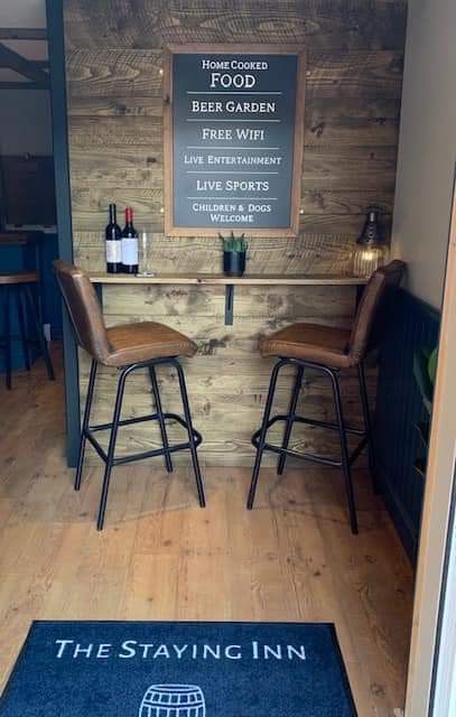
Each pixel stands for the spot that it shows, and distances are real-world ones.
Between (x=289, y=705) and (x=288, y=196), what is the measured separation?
1.99m

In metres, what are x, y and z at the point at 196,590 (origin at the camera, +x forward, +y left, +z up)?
(2.09, 0.10, -0.76)

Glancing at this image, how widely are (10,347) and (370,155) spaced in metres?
3.03

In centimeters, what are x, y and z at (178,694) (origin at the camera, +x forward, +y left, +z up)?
(164, 13, -86)

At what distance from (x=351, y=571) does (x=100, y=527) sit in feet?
3.17

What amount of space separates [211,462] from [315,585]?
105 centimetres

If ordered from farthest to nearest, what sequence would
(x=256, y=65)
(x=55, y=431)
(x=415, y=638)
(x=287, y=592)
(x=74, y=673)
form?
1. (x=55, y=431)
2. (x=256, y=65)
3. (x=287, y=592)
4. (x=74, y=673)
5. (x=415, y=638)

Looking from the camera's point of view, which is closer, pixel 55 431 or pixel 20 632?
pixel 20 632

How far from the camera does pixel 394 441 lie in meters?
2.59

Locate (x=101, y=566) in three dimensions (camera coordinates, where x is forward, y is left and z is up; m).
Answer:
(2.22, 0.44, -0.72)

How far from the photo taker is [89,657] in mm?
1765

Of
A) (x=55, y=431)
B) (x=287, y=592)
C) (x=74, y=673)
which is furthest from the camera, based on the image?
(x=55, y=431)

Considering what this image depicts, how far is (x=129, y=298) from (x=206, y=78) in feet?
3.29

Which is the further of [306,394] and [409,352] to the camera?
[306,394]

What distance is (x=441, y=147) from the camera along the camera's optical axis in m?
2.11

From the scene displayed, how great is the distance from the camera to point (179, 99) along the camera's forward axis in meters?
2.70

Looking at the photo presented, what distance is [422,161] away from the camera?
2344 mm

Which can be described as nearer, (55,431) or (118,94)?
(118,94)

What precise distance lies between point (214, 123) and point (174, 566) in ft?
5.91

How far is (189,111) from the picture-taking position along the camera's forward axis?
2.71 metres

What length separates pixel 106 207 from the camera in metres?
2.82

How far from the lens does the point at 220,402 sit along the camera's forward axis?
3.01 m

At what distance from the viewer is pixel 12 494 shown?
2764mm
